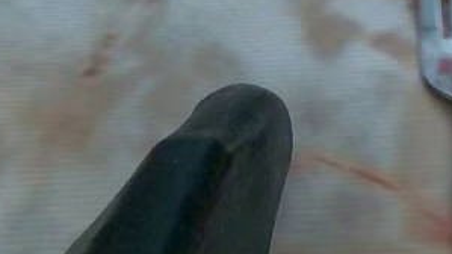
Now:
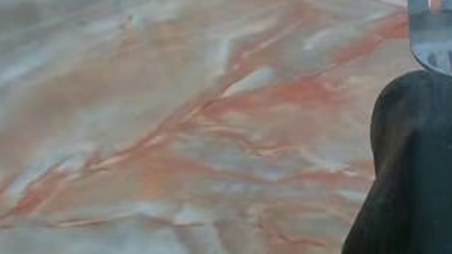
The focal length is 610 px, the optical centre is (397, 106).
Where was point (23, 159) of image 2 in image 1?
out of view
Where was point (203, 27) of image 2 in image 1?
out of view
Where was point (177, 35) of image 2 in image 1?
out of view
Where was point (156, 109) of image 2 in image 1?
out of view
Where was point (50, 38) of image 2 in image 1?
out of view
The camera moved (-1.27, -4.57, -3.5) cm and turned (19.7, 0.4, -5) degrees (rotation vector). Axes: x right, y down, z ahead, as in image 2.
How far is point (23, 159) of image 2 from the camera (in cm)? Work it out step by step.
In image 1: out of view, so can't triangulate
Estimated depth ≈ 23.2 cm
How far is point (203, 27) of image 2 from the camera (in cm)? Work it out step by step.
In image 1: out of view, so can't triangulate
Estimated depth ≈ 32.0 cm
